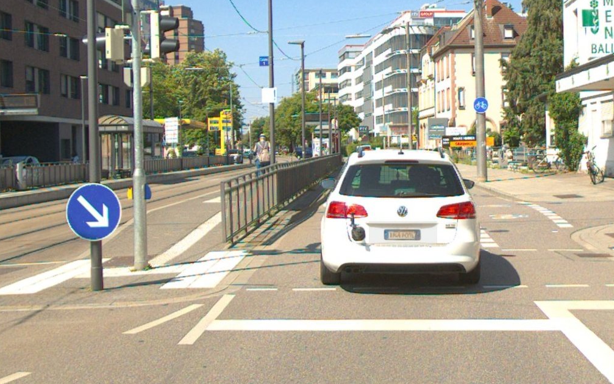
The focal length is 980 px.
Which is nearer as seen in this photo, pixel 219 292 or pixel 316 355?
pixel 316 355

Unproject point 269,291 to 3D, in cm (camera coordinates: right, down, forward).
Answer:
(-39, 99, 1048)

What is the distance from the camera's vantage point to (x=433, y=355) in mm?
7328

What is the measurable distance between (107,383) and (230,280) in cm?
475

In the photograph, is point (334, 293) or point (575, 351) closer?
point (575, 351)

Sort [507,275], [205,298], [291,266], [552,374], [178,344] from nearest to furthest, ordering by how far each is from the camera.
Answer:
[552,374], [178,344], [205,298], [507,275], [291,266]

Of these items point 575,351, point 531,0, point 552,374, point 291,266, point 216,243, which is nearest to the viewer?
point 552,374

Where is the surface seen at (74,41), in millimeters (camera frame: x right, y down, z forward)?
(-18453, -11379, 79727)

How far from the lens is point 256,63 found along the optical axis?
2212 cm

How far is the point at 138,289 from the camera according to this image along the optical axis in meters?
11.2

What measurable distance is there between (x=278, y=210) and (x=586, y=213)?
640 centimetres

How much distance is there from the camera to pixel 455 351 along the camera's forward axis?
747cm

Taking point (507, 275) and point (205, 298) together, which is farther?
point (507, 275)

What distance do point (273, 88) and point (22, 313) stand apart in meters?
12.6

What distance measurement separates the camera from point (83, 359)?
7.52 meters

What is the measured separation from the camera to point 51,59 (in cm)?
7309

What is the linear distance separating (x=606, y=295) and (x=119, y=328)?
15.8 ft

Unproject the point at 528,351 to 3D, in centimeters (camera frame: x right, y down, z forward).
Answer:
(163, 113, 723)

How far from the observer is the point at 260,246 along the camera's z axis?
15178 millimetres

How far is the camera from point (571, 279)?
10.9 m

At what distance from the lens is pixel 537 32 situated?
63.7 m

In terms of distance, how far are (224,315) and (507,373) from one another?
3.15 meters

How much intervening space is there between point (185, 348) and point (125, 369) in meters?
0.69
